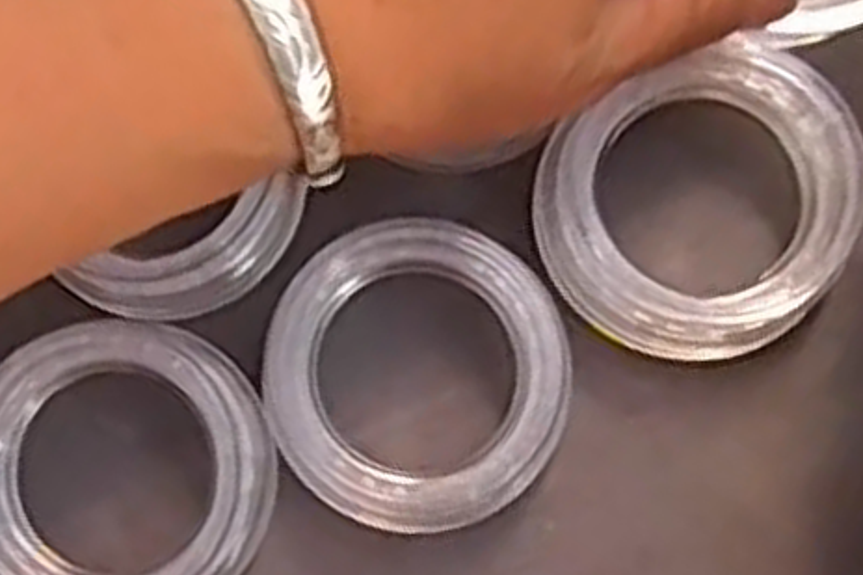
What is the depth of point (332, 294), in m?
0.296
